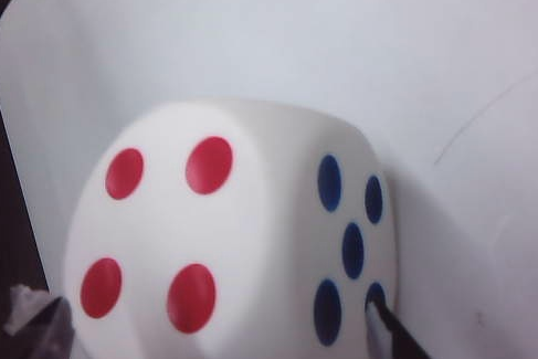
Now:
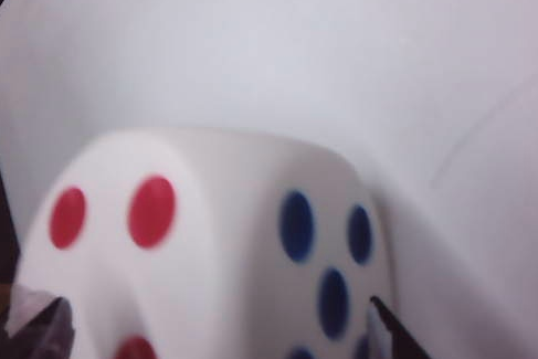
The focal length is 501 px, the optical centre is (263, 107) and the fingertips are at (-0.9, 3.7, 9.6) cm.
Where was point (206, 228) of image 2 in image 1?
[260, 177]
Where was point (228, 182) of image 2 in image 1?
[278, 142]
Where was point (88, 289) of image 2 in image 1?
[145, 230]
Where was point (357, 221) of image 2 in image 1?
[372, 187]
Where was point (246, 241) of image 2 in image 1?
[293, 189]
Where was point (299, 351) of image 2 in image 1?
[328, 284]
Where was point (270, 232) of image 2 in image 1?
[311, 184]
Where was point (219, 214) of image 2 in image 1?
[271, 167]
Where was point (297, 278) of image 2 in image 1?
[329, 225]
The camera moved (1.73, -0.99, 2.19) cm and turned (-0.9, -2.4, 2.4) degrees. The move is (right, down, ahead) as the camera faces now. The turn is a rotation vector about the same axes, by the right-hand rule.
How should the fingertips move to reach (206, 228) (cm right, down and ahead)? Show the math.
Match in image 1: (260, 177)
Lens distortion: small
With the camera's turn undone = (260, 177) rotated by (0.9, 2.4, -2.4) degrees = (284, 169)
Parallax in x = 284 - 206 = 78 px
Pixels from centre = 284 - 263 = 21 px
Depth = (focal length · move right - pixels from centre · move ahead) / parallax = (501 · 1.73 - 21 · 2.19) / 78 = (866.73 - 45.99) / 78 = 820.74 / 78 = 10.5 cm
Right of the camera = (x - centre x) · depth / focal length = (206 - 263) · 10.5 / 501 = -1.2 cm
Down from the camera = (y - centre y) · depth / focal length = (228 - 107) · 10.5 / 501 = 2.5 cm
From the fingertips = (right, down, depth) - fingertips = (-1.2, 2.5, 10.5) - (-0.9, 3.7, 9.6) = (-0.3, -1.2, 0.9) cm
Would the fingertips close on that exact spot? maybe
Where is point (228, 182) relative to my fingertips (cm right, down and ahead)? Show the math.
Match in image 1: (278, 142)
Lens distortion: small
With the camera's turn undone = (278, 142) rotated by (0.9, 2.4, -2.4) degrees = (300, 133)
Parallax in x = 300 - 228 = 72 px
Pixels from centre = 300 - 263 = 37 px
Depth = (focal length · move right - pixels from centre · move ahead) / parallax = (501 · 1.73 - 37 · 2.19) / 72 = (866.73 - 81.03) / 72 = 785.7 / 72 = 10.9 cm
Right of the camera = (x - centre x) · depth / focal length = (228 - 263) · 10.9 / 501 = -0.8 cm
Down from the camera = (y - centre y) · depth / focal length = (182 - 107) · 10.9 / 501 = 1.6 cm
From the fingertips = (right, down, depth) - fingertips = (-0.8, 1.6, 10.9) - (-0.9, 3.7, 9.6) = (0.1, -2.1, 1.3) cm
Would the fingertips close on that exact spot? no
